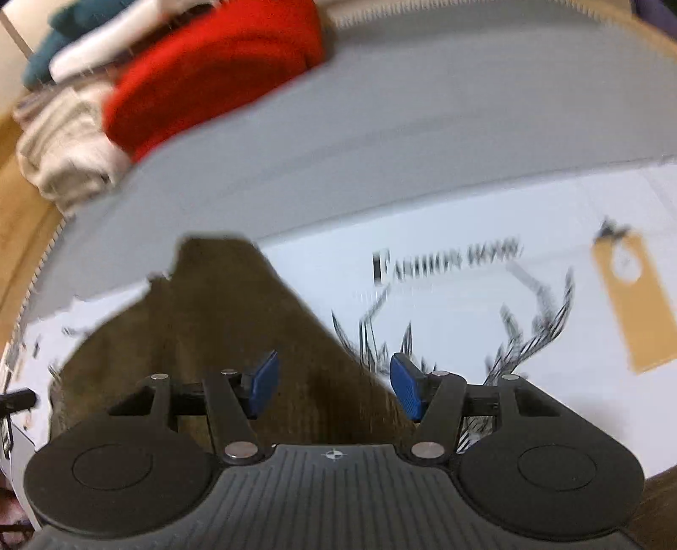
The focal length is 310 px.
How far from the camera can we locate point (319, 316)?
27.0cm

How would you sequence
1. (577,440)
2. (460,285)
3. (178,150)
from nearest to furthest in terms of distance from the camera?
1. (577,440)
2. (460,285)
3. (178,150)

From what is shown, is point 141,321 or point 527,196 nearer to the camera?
point 527,196

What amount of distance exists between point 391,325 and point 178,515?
215 mm

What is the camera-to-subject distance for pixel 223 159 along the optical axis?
51.7 cm

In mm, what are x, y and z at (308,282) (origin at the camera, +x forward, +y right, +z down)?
(293, -25, -2)

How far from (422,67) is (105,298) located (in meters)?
0.700

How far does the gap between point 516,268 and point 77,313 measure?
74.4cm

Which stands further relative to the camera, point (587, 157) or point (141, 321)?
point (141, 321)

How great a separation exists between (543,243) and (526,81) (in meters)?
0.311

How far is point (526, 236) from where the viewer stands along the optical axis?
0.226 meters

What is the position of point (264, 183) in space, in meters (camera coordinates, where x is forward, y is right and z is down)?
(0.414, -0.097, -0.142)

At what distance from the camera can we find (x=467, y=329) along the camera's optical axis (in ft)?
0.697

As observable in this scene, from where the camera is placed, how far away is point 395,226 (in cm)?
28.7

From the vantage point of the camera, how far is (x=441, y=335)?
0.716 ft

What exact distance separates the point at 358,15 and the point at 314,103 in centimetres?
68.5

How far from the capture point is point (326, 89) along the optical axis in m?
0.514

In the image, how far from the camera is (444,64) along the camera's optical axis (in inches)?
16.63

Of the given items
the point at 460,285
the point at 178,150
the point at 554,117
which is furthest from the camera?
the point at 178,150

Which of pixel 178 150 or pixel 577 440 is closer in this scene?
pixel 577 440

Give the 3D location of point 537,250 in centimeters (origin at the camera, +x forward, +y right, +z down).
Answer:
(21.6, 16.4, -2.9)

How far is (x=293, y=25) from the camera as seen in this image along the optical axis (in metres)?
0.543

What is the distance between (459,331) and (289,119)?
1.520 ft
